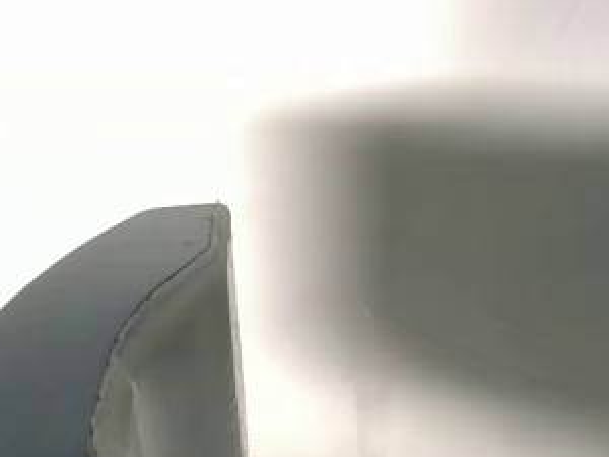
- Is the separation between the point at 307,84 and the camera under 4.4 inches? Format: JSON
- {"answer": false}
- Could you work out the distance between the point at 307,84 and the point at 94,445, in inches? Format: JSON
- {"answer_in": 5.5}
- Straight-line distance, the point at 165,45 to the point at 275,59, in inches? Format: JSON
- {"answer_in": 1.1}
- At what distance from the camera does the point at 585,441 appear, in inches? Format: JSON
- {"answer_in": 9.4}
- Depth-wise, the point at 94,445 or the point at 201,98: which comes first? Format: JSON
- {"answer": "point at 94,445"}
